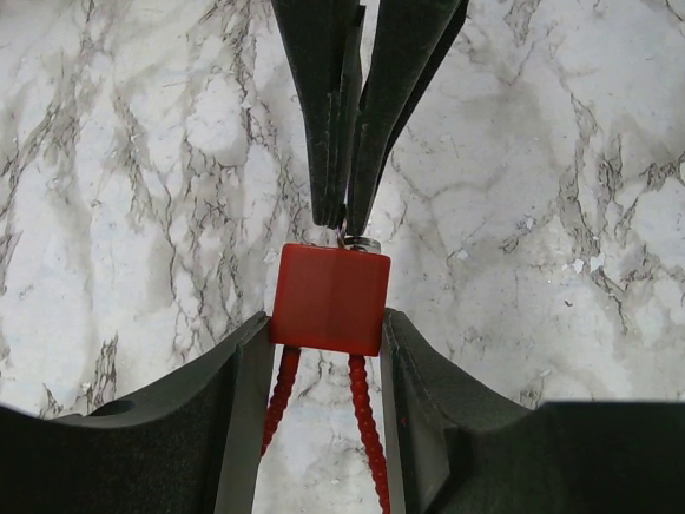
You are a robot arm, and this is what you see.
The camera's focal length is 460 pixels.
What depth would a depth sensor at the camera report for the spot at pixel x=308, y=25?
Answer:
9.8 centimeters
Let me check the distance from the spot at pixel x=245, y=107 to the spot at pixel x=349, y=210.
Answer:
24.2 centimeters
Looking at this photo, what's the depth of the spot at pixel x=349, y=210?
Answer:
13.6 centimeters
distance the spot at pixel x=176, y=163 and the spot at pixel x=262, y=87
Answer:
8.5 centimeters
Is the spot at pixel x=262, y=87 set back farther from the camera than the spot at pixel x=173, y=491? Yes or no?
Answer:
yes
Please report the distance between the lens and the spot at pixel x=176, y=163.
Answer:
34.1 centimeters
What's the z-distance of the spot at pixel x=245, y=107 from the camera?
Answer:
34.5 centimeters
